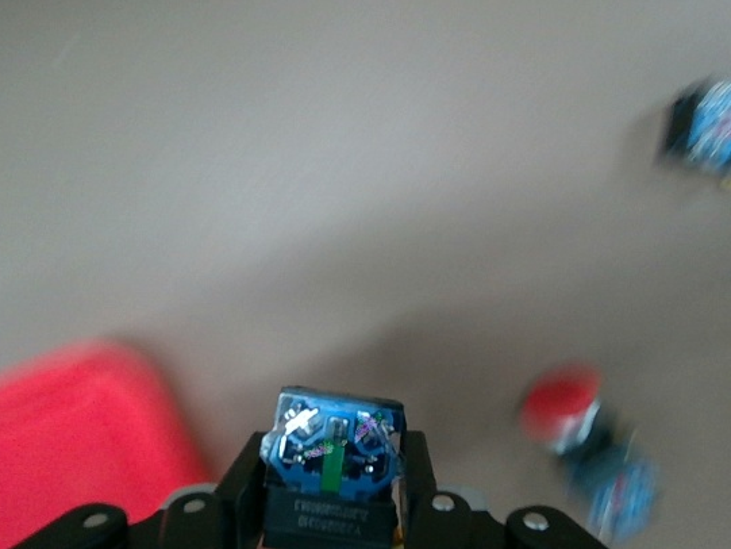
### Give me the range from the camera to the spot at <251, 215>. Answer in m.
It's about 0.273 metres away.

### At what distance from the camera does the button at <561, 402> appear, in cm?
Maybe 26.9 centimetres.

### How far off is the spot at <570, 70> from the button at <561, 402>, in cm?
It's about 17.1 centimetres.

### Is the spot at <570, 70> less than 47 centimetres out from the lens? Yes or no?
yes

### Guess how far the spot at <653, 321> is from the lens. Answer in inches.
That's 11.1 inches.

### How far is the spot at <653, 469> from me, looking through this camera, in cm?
It's roughly 29.3 centimetres from the lens.

